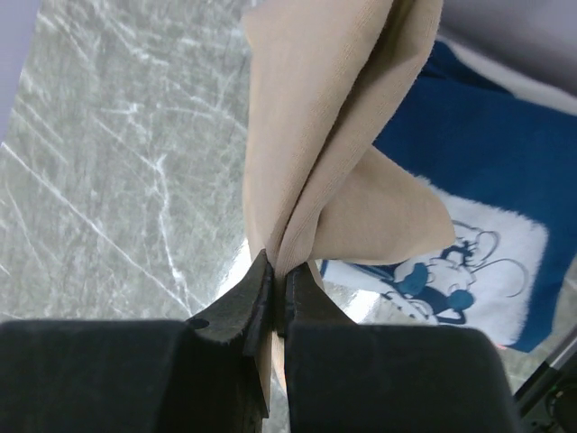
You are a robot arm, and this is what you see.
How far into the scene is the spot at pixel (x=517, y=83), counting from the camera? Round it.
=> It's 28 centimetres away.
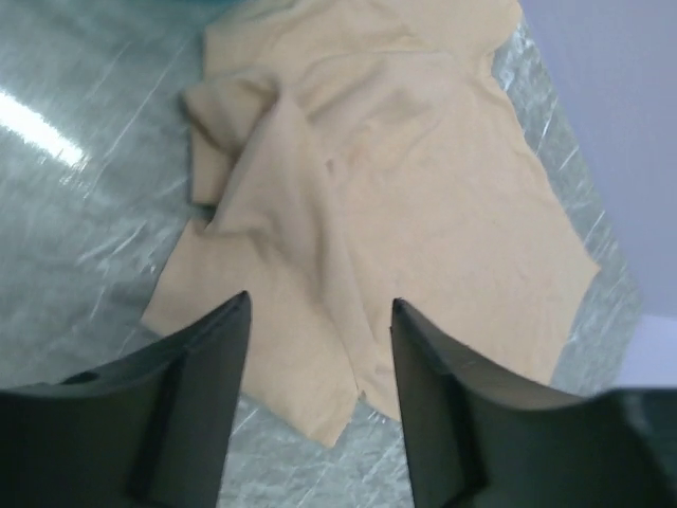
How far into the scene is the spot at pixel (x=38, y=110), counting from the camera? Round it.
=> It's 21 centimetres away.
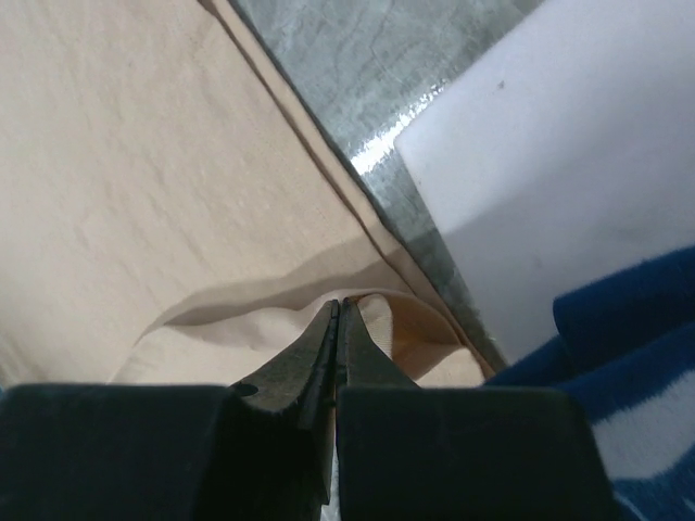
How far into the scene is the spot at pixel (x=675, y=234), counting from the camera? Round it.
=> It's 8 centimetres away.
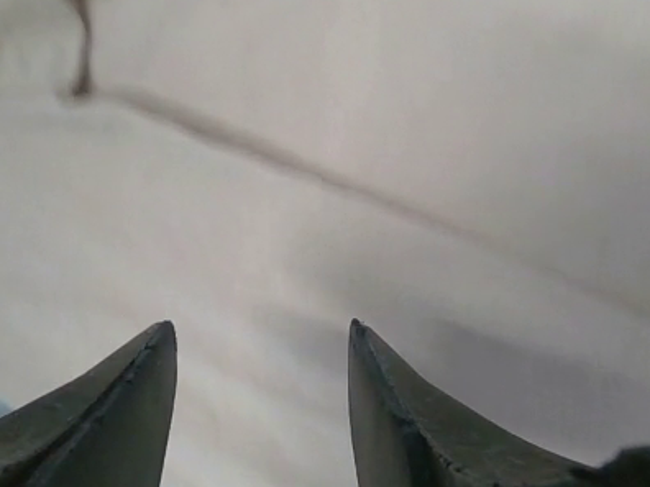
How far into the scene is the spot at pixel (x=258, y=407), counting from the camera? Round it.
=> It's 21 centimetres away.
